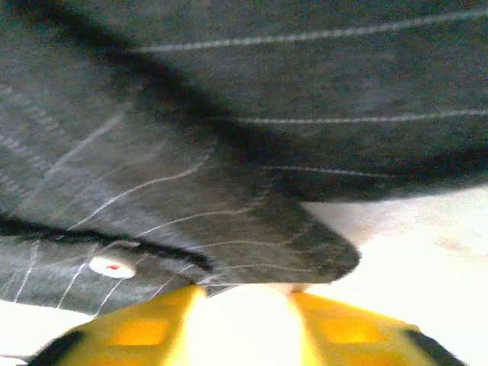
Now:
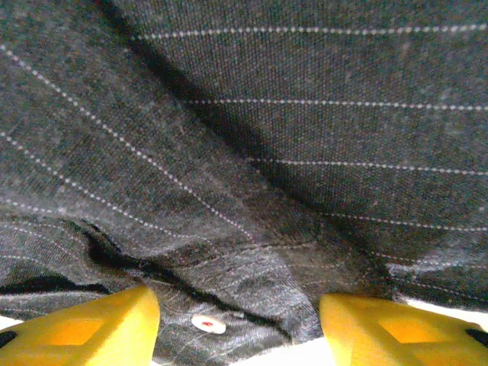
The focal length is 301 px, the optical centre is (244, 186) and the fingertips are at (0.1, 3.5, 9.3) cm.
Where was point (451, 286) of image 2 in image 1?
[375, 165]
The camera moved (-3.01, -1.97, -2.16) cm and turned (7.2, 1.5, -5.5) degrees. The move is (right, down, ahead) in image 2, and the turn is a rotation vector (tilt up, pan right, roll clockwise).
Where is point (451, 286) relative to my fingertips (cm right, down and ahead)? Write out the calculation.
Match in image 1: (375, 165)
Lens distortion: small
With the camera's turn undone = (375, 165) rotated by (-7.2, -1.5, 5.5) degrees = (366, 215)
Parallax in x = 366 - 451 = -85 px
Pixels from centre = 366 - 244 = 122 px
Depth = (focal length * move right - pixels from centre * move ahead) / parallax = (301 * (-3.01) - 122 * (-2.16)) / (-85) = (-906.01 - (-263.52)) / (-85) = -642.49 / (-85) = 7.6 cm
Right of the camera = (x - centre x) * depth / focal length = (451 - 244) * 7.6 / 301 = 5.2 cm
Down from the camera = (y - centre y) * depth / focal length = (286 - 186) * 7.6 / 301 = 2.5 cm
Offset = (right, down, depth) - fingertips = (5.2, 2.5, 7.6) - (0.1, 3.5, 9.3) = (5.1, -1.0, -1.7) cm
Between the fingers? no
